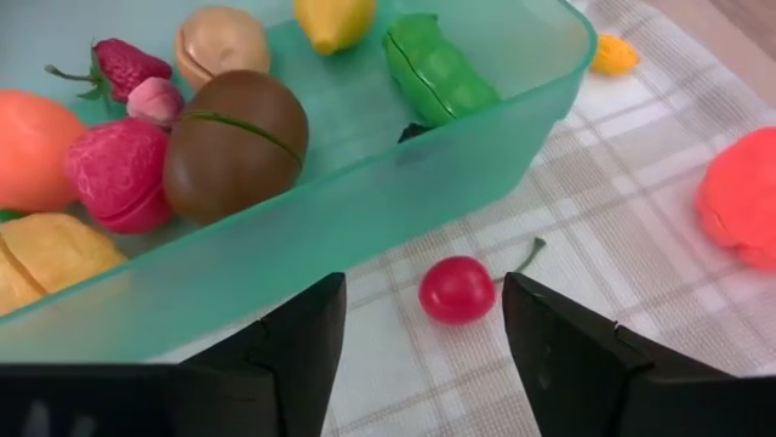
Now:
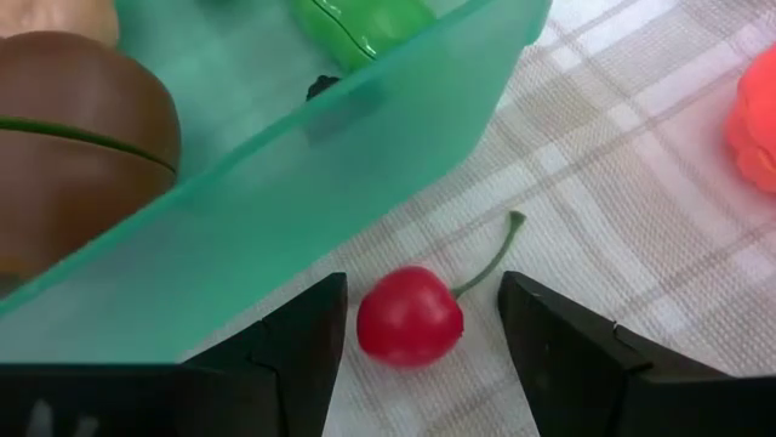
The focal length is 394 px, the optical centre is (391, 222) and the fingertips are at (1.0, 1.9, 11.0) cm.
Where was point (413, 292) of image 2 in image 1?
[463, 272]
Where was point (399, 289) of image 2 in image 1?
[453, 269]
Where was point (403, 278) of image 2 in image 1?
[457, 262]
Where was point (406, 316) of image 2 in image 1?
[456, 287]
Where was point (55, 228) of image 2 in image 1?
[227, 192]
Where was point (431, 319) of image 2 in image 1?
[473, 292]
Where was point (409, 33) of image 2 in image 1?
[480, 105]
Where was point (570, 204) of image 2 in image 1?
[579, 239]
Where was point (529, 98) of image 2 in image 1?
[557, 162]
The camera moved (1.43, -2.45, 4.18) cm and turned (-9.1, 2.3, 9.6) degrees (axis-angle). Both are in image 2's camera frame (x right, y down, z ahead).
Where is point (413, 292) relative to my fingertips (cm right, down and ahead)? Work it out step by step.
In image 1: (463, 272)
Lens distortion: small
Without the rotation = (463, 272) rotated by (9.1, -2.3, -9.6) degrees = (449, 198)
Parallax in y = 198 - 292 = -94 px
Pixels from centre = 198 - 222 = -24 px
Depth = (focal length * move down - pixels from centre * move ahead) / parallax = (394 * (-2.45) - (-24) * 4.18) / (-94) = (-965.3 - (-100.32)) / (-94) = -864.98 / (-94) = 9.2 cm
Right of the camera = (x - centre x) * depth / focal length = (413 - 391) * 9.2 / 394 = 0.5 cm
Down from the camera = (y - centre y) * depth / focal length = (292 - 222) * 9.2 / 394 = 1.6 cm
Offset = (right, down, depth) - fingertips = (0.5, 1.6, 9.2) - (1.0, 1.9, 11.0) = (-0.5, -0.3, -1.8) cm
Between the fingers? yes
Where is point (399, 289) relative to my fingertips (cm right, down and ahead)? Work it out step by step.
In image 1: (453, 269)
Lens distortion: small
Without the rotation = (453, 269) rotated by (9.1, -2.3, -9.6) degrees = (438, 197)
Parallax in y = 197 - 289 = -92 px
Pixels from centre = 197 - 222 = -25 px
Depth = (focal length * move down - pixels from centre * move ahead) / parallax = (394 * (-2.45) - (-25) * 4.18) / (-92) = (-965.3 - (-104.5)) / (-92) = -860.8 / (-92) = 9.4 cm
Right of the camera = (x - centre x) * depth / focal length = (399 - 391) * 9.4 / 394 = 0.2 cm
Down from the camera = (y - centre y) * depth / focal length = (289 - 222) * 9.4 / 394 = 1.6 cm
Offset = (right, down, depth) - fingertips = (0.2, 1.6, 9.4) - (1.0, 1.9, 11.0) = (-0.8, -0.3, -1.6) cm
Between the fingers? yes
